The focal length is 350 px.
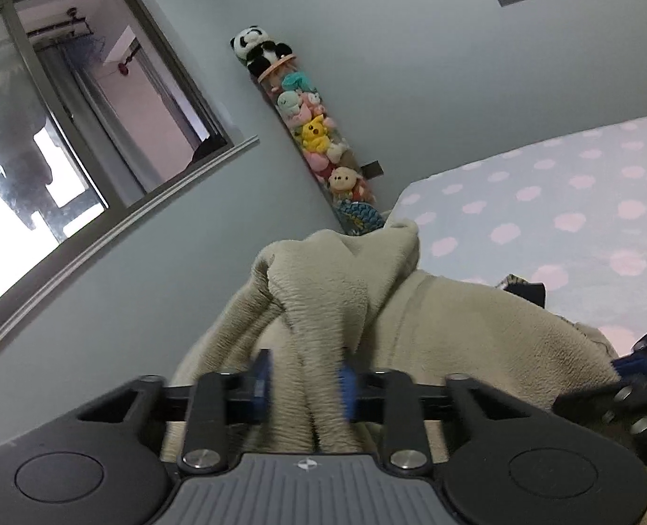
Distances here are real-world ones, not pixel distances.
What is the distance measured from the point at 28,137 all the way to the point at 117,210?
18.41 inches

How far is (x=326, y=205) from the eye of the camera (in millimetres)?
2090

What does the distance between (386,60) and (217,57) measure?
848mm

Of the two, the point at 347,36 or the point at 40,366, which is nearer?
the point at 40,366

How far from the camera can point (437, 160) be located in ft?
5.883

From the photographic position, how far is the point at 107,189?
110.9 cm

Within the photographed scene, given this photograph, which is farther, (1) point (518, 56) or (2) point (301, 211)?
(2) point (301, 211)

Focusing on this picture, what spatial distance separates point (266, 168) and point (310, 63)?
2.121ft

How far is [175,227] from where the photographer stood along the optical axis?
50.45 inches

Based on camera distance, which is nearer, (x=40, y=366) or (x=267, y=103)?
(x=40, y=366)

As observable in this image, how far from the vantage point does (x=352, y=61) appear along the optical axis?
163.7 cm

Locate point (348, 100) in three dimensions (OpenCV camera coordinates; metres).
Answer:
(0.141, -0.869, 1.776)

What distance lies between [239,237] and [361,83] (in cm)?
102.2

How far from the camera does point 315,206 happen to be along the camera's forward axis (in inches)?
78.65

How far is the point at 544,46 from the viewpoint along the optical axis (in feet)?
4.021

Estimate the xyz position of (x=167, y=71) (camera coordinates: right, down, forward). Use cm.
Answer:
(-74.3, -95.4, 144.6)

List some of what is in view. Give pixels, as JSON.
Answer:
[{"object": "beige fleece garment", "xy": [328, 307]}, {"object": "window", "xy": [45, 147]}, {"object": "bed", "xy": [564, 203]}]

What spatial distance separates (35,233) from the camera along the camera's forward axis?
908 millimetres
